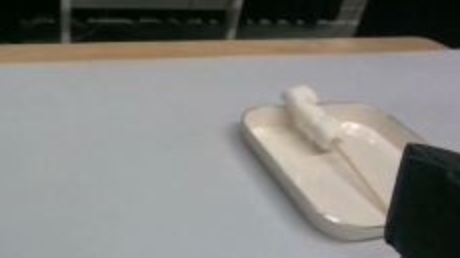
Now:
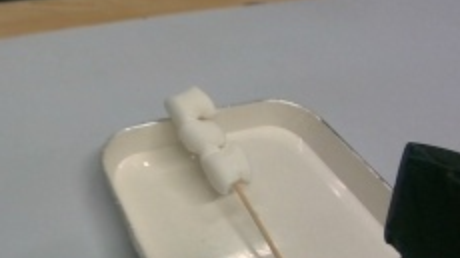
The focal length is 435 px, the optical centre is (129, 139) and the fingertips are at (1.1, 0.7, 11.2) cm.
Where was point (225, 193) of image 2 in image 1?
[326, 147]
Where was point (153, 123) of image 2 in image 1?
[271, 108]
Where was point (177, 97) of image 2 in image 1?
[291, 89]
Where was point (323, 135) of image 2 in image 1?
[393, 127]
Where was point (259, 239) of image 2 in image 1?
[352, 177]
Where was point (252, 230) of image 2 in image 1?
[346, 171]
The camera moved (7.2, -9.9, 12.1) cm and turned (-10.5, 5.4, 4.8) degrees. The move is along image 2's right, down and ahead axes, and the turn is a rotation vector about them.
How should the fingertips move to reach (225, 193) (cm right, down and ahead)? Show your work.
Match in image 1: (326, 147)
Lens distortion: small
Without the rotation = (326, 147) rotated by (10.5, -5.4, -4.8) degrees = (278, 53)
Disparity in y = 53 − 193 = -140 px
Pixels from centre = 53 − 139 = -86 px
Depth = (focal length × move down − pixels from centre × move ahead) ÷ disparity = (435 × (-9.9) − (-86) × 12.1) ÷ (-140) = (-4306.5 − (-1040.6)) ÷ (-140) = -3265.9 ÷ (-140) = 23.3 cm
Right of the camera = (x − centre x) × depth ÷ focal length = (225 − 129) × 23.3 ÷ 435 = 5.1 cm
Down from the camera = (y − centre y) × depth ÷ focal length = (193 − 139) × 23.3 ÷ 435 = 2.9 cm
Offset = (right, down, depth) − fingertips = (5.1, 2.9, 23.3) − (1.1, 0.7, 11.2) = (4.0, 2.2, 12.1) cm
Between the fingers? no
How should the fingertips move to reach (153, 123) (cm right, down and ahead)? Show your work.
Match in image 1: (271, 108)
Lens distortion: small
Without the rotation = (271, 108) rotated by (10.5, -5.4, -4.8) degrees = (224, 17)
Disparity in y = 17 − 123 = -106 px
Pixels from centre = 17 − 139 = -122 px
Depth = (focal length × move down − pixels from centre × move ahead) ÷ disparity = (435 × (-9.9) − (-122) × 12.1) ÷ (-106) = (-4306.5 − (-1476.2)) ÷ (-106) = -2830.3 ÷ (-106) = 26.7 cm
Right of the camera = (x − centre x) × depth ÷ focal length = (153 − 129) × 26.7 ÷ 435 = 1.5 cm
Down from the camera = (y − centre y) × depth ÷ focal length = (123 − 139) × 26.7 ÷ 435 = -1.0 cm
Offset = (right, down, depth) − fingertips = (1.5, -1.0, 26.7) − (1.1, 0.7, 11.2) = (0.4, -1.7, 15.5) cm
Between the fingers? no
